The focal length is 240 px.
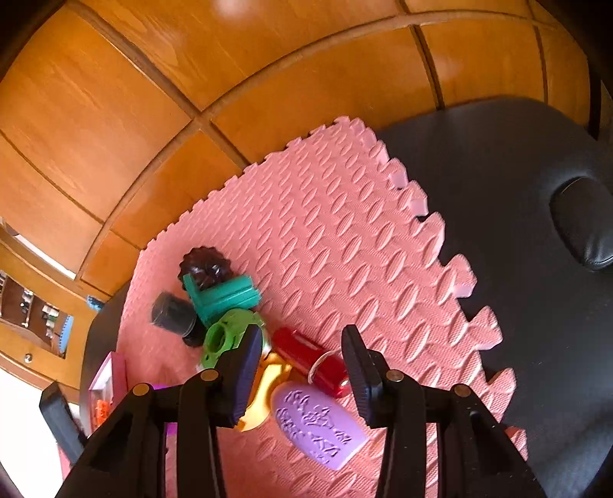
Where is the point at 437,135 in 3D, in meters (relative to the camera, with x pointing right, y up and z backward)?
(0.174, 0.170, -0.231)

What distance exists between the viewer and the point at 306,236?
23.7 cm

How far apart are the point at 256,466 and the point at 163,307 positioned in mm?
171

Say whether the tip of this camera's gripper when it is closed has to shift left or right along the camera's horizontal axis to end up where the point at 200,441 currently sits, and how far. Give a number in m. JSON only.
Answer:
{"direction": "left", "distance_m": 0.028}

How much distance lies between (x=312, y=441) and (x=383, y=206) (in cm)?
20.0

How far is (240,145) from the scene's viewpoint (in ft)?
1.18

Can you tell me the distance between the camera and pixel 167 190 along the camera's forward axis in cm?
40.4

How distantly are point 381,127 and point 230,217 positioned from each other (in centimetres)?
30.0

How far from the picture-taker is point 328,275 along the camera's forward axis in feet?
0.66

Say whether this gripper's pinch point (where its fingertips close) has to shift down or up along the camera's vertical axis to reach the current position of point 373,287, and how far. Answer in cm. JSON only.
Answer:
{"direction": "up", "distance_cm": 2.1}

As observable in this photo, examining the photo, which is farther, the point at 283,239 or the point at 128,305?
the point at 128,305

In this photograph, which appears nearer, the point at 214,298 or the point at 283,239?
the point at 214,298

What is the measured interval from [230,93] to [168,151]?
0.15 m

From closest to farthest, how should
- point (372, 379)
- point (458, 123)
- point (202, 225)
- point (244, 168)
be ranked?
1. point (372, 379)
2. point (458, 123)
3. point (202, 225)
4. point (244, 168)

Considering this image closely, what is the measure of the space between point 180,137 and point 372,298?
15.35 inches

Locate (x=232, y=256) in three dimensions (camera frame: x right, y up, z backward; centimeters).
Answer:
(-8.5, 1.3, -28.3)

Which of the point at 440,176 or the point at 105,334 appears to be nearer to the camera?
the point at 440,176

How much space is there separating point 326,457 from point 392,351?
82 millimetres

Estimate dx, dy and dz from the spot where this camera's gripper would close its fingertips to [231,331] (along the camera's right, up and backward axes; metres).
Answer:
(-0.055, -0.013, -0.044)

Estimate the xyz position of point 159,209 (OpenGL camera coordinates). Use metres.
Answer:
(-0.308, 0.125, -0.437)

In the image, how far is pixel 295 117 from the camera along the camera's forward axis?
328mm

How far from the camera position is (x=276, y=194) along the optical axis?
0.30 meters

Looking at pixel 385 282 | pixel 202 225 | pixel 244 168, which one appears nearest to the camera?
pixel 385 282

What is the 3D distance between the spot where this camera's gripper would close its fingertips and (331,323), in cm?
5.5

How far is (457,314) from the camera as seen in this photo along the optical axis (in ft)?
0.44

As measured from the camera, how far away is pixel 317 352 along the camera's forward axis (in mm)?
148

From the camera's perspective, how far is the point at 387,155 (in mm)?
246
